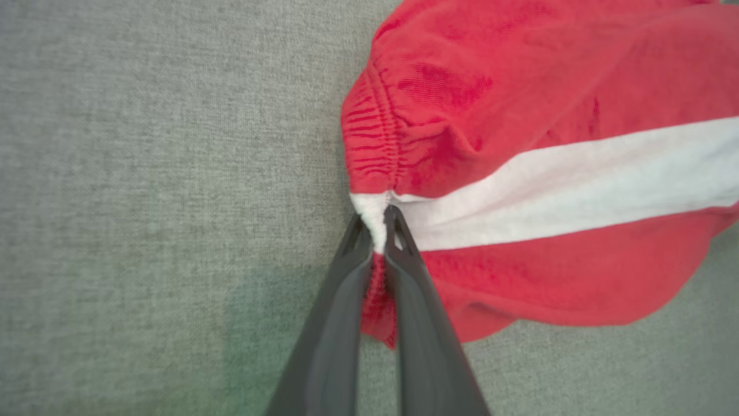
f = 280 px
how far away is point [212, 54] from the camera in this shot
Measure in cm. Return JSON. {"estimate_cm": 9.8}
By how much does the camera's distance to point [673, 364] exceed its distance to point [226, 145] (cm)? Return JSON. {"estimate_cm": 5.5}
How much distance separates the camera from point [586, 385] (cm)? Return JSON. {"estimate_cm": 12.3}
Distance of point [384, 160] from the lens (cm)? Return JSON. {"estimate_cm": 9.3}
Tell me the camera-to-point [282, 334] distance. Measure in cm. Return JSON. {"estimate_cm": 8.6}
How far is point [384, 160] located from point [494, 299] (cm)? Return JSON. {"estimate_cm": 6.9}
